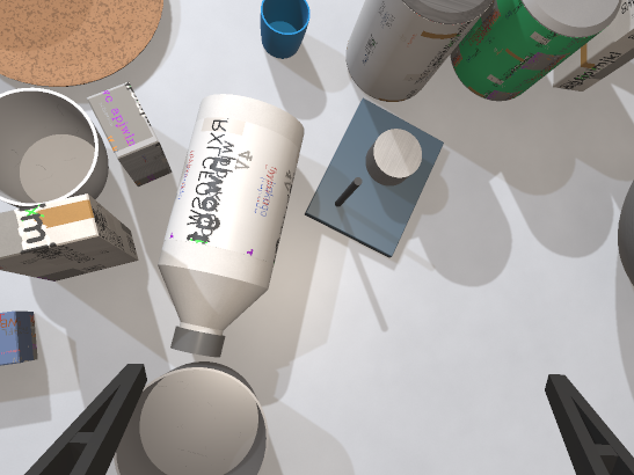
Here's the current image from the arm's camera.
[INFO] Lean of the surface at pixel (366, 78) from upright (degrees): 0°
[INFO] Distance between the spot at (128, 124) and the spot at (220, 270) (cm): 9.6 cm
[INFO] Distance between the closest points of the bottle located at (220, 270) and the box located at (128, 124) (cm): 1.1 cm
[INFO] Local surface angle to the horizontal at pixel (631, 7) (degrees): 90°
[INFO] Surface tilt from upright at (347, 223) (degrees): 90°
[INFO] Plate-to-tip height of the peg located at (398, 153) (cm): 2.5 cm
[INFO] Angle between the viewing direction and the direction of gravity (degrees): 12°
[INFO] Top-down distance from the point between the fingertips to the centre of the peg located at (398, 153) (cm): 15.0 cm
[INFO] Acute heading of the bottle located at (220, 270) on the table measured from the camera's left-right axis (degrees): 78°
